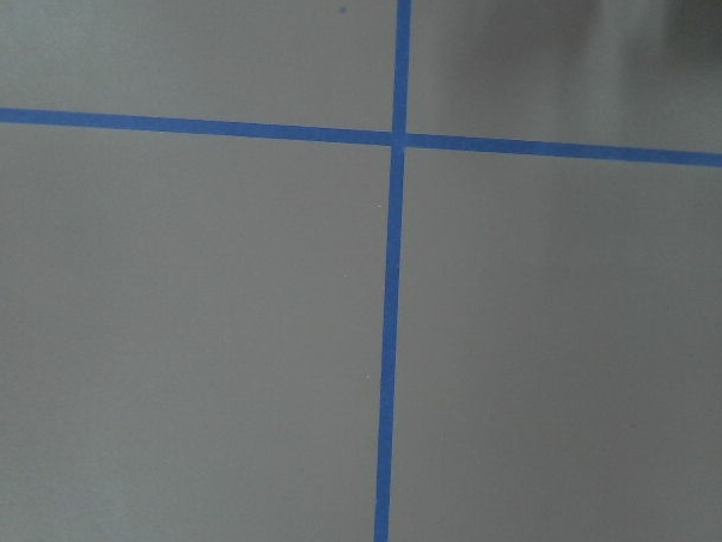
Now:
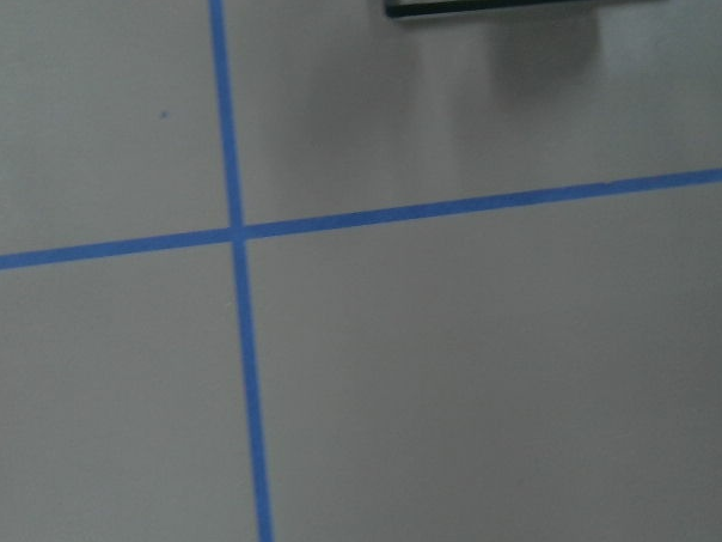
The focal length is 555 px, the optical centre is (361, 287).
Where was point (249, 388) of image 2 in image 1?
[385, 289]
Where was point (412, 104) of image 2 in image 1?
[588, 45]
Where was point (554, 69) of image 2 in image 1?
out of view
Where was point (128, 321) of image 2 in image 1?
[281, 204]
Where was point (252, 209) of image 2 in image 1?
[416, 119]
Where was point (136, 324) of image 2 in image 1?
[288, 209]
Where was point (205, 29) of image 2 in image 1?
out of view
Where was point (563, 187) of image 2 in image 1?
[718, 152]
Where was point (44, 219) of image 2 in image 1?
[216, 92]
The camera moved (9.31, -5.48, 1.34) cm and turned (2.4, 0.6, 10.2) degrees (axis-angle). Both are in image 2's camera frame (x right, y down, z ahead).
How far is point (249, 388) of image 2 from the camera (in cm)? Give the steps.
Same point in image 1: (385, 289)
Lens distortion: small
Corrected for the turn = (385, 289) rotated by (-2.4, -0.6, -10.2) degrees = (381, 308)
Disparity in x = 381 - 249 = 132 px
Pixels from centre = 381 - 361 = 20 px
Depth = (focal length * move right - pixels from centre * move ahead) / disparity = (555 * 9.31 - 20 * 1.34) / 132 = (5167.05 - 26.8) / 132 = 5140.25 / 132 = 38.9 cm
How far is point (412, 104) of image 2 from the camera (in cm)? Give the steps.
Same point in image 1: (588, 45)
Lens distortion: small
Corrected for the turn = (588, 45) rotated by (-2.4, -0.6, -10.2) degrees = (534, 38)
Disparity in x = 534 - 412 = 122 px
Pixels from centre = 534 - 361 = 173 px
Depth = (focal length * move right - pixels from centre * move ahead) / disparity = (555 * 9.31 - 173 * 1.34) / 122 = (5167.05 - 231.82) / 122 = 4935.23 / 122 = 40.5 cm
